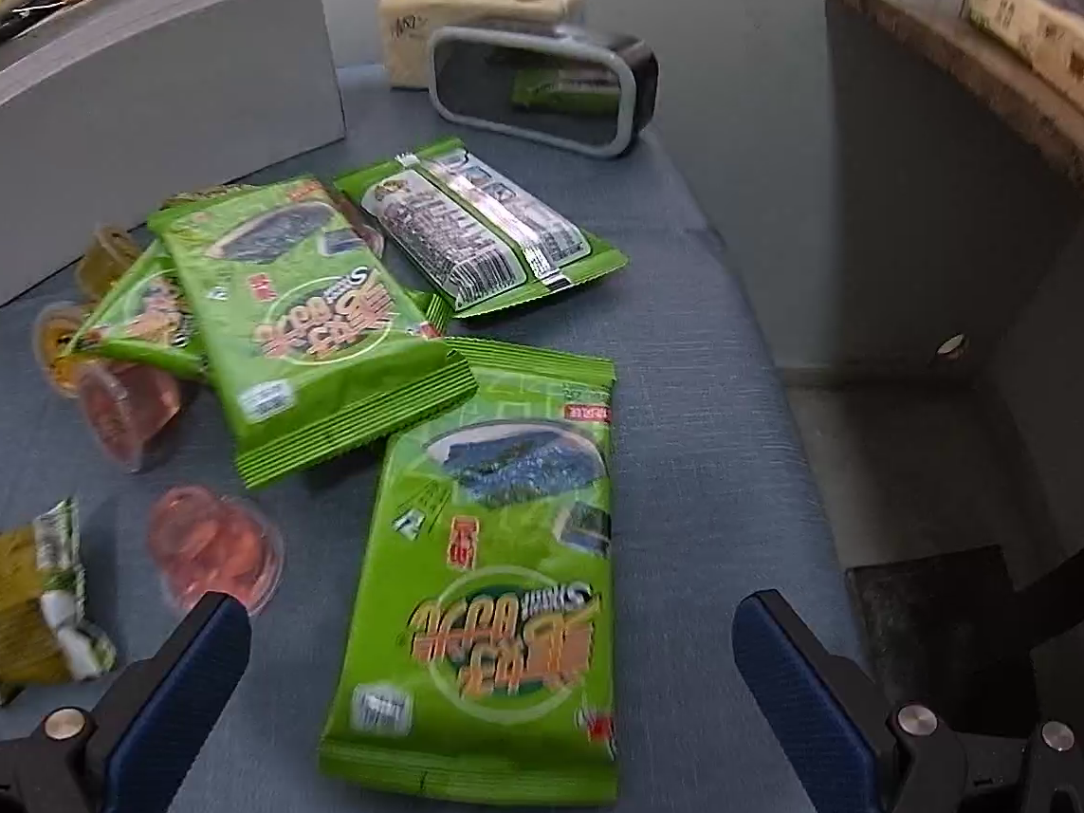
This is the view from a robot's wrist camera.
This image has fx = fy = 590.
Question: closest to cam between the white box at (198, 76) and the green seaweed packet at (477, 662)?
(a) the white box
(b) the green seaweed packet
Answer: b

